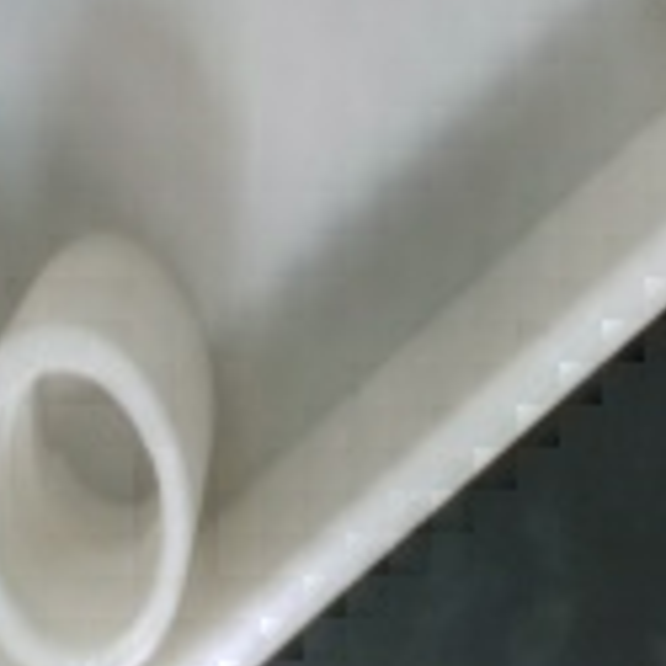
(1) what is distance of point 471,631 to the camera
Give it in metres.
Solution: Its depth is about 0.159m.
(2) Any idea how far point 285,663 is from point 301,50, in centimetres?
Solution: 6.5cm
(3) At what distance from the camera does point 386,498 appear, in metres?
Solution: I'd say 0.124m.
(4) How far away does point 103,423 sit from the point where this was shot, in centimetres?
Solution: Somewhere near 15.0cm.
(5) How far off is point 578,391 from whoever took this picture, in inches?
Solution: Point 578,391 sits about 5.9in away.
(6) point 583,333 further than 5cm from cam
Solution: Yes.
